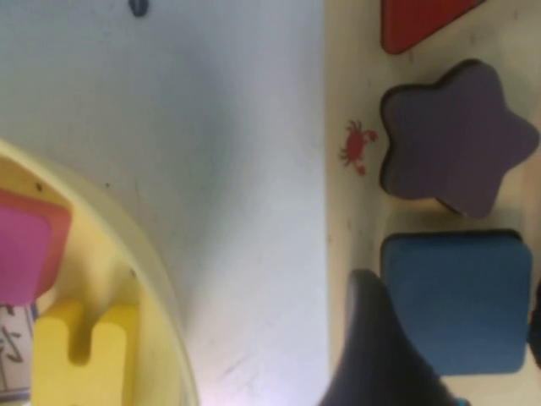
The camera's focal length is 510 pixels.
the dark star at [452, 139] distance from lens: 0.119 m
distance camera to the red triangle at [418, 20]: 0.117 m
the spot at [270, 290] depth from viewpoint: 0.134 m
